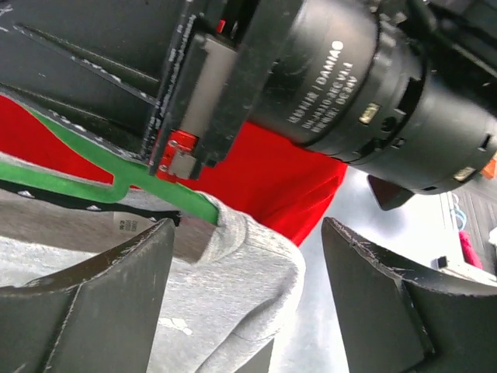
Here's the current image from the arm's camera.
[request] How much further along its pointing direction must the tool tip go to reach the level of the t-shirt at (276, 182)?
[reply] 0.110 meters.
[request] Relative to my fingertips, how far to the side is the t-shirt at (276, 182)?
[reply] I'd say 0.027 meters right.
